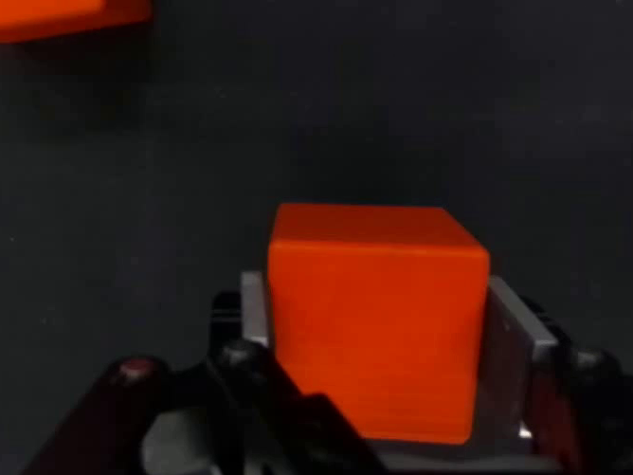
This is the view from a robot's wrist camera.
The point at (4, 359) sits 0.26 metres from the camera.
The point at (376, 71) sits 0.22 metres from the camera.
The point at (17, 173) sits 0.24 metres from the camera.
